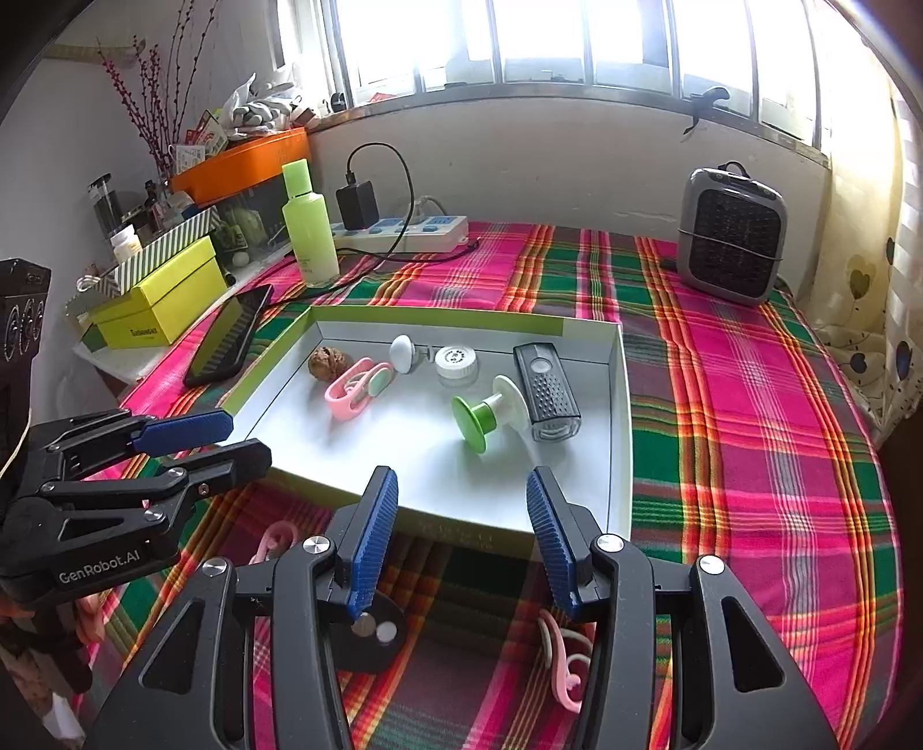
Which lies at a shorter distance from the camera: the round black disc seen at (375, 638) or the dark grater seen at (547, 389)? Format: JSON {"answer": "round black disc"}
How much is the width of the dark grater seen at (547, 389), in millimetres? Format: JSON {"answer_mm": 27}
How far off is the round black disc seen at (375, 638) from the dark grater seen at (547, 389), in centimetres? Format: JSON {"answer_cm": 15.2}
